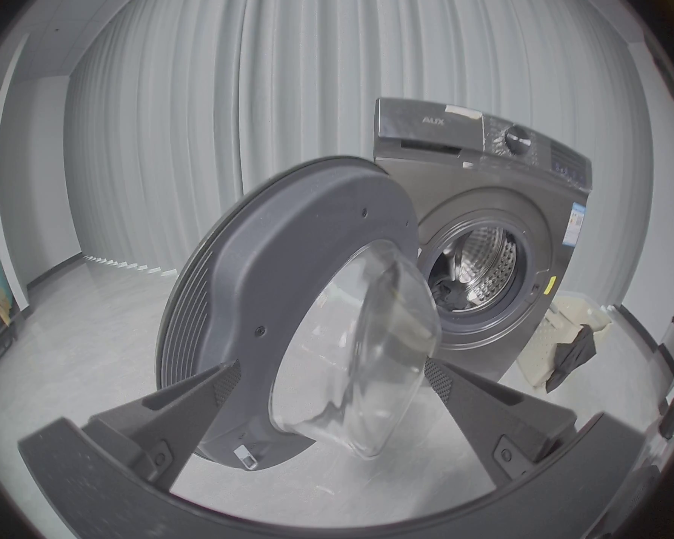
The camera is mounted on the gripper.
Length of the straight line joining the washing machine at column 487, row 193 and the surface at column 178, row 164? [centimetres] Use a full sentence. From the washing machine at column 487, row 193 to the surface at column 178, row 164 it is 144.4 centimetres.
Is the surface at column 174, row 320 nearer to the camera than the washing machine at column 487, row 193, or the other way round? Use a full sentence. Out of the washing machine at column 487, row 193 and the surface at column 174, row 320, closest to the camera is the surface at column 174, row 320.
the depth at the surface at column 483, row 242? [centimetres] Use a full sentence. The surface at column 483, row 242 appears at a camera distance of 67.0 centimetres.
